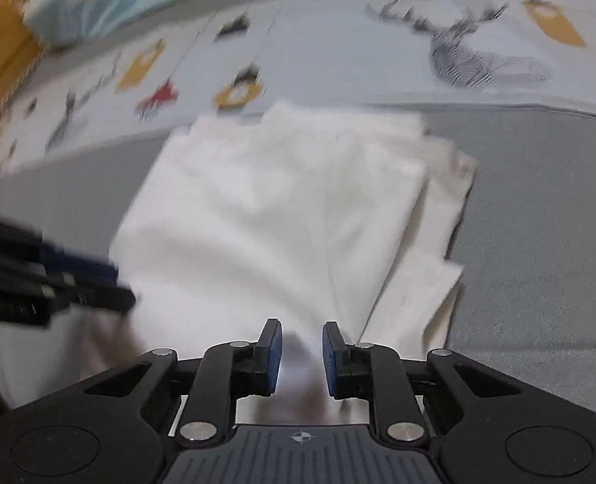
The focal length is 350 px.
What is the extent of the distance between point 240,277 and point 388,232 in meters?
0.09

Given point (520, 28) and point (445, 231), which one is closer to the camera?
point (445, 231)

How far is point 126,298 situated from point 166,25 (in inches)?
24.29

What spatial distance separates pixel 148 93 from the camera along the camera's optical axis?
1.430 feet

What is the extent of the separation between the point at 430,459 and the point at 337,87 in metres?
0.33

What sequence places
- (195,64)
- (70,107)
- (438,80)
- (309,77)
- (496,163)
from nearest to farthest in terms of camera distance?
(496,163) < (438,80) < (309,77) < (195,64) < (70,107)

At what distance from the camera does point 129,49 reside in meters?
0.57

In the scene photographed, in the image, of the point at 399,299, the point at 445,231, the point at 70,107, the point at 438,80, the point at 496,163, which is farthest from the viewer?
the point at 70,107

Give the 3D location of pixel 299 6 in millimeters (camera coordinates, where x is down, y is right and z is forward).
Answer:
(-347, 1, 436)

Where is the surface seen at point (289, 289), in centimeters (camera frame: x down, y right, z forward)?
(2.3, -0.4, 17.4)

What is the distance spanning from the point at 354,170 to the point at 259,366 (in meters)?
0.14

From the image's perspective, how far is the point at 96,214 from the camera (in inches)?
13.44

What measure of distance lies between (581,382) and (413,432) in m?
0.17

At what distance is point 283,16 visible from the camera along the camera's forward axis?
0.43 meters

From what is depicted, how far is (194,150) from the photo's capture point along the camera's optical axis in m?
0.27

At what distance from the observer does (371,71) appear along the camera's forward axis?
31.6 cm

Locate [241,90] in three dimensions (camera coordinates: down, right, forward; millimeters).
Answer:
(-167, -63, 362)

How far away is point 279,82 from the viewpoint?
1.142ft

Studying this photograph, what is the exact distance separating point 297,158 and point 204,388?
176 mm

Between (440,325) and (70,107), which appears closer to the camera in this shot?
(440,325)

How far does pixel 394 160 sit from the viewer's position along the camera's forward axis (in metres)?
0.21

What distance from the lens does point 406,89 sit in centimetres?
29.0

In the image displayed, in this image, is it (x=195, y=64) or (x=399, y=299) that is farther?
(x=195, y=64)
